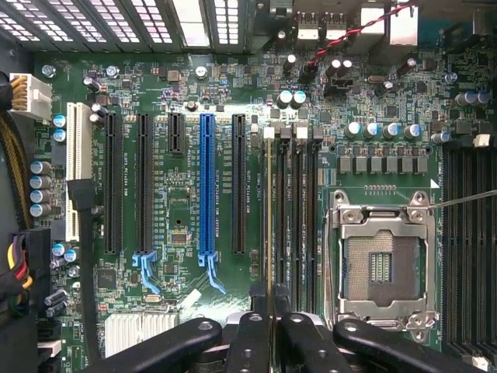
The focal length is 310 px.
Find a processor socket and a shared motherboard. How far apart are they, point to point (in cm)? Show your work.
Processor socket: at (387, 289), depth ≈ 20.5 cm
Shared motherboard: at (244, 171), depth ≈ 20.3 cm
Difference in the image plane ≈ 12.5 cm
Depth difference = 20.5 − 20.3 = 0.2 cm
Distance = √(difference in the image plane² + depth difference²) = √(12.5² + 0.2²) = 12.5 cm
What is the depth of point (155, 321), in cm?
19.6
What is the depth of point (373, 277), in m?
0.20
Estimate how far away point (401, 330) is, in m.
0.20
